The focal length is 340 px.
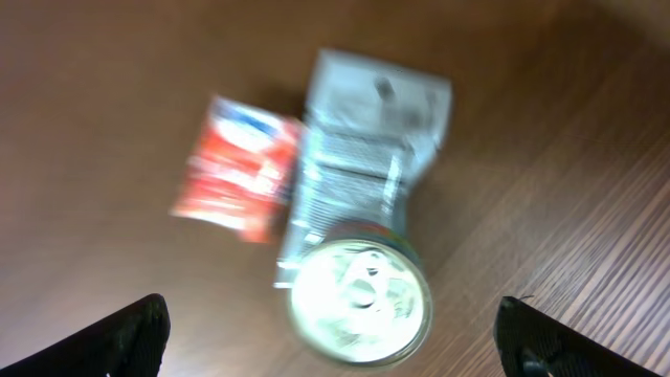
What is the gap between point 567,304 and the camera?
212mm

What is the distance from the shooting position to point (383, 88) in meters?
0.220

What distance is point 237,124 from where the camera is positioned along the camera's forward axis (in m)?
0.194

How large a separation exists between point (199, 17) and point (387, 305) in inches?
8.79

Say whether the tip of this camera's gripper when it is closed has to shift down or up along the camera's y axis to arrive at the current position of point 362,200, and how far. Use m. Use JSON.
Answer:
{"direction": "up", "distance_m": 0.027}

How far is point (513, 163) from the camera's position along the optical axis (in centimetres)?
21.8

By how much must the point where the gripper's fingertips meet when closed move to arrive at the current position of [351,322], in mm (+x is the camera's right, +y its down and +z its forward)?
(11, 37, 86)

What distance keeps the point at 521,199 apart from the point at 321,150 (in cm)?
13.2

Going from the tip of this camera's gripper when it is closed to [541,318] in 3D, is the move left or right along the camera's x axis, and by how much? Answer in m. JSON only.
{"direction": "right", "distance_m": 0.048}

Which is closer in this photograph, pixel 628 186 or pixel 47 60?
pixel 628 186

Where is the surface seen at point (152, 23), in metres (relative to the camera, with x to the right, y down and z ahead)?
(-0.125, -0.115, 0.235)

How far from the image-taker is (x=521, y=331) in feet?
0.268

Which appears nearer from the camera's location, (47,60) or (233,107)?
(233,107)

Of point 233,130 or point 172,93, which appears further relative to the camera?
point 172,93

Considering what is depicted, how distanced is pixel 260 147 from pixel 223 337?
5.05 inches

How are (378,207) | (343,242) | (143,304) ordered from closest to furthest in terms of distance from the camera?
(143,304), (343,242), (378,207)

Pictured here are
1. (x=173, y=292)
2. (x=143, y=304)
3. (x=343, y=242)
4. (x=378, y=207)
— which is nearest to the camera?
(x=143, y=304)

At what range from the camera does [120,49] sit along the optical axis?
0.235 metres

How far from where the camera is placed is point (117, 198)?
22.9cm

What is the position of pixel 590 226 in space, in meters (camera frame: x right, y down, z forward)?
(0.165, 0.025, 0.214)

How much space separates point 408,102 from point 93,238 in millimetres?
230

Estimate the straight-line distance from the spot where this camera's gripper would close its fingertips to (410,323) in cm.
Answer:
9.4

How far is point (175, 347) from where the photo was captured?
8.75 inches

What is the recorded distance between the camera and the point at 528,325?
79mm

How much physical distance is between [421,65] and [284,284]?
17.0 cm

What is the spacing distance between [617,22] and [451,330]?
0.746 feet

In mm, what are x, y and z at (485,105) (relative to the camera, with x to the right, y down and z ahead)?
(100, -54, 221)
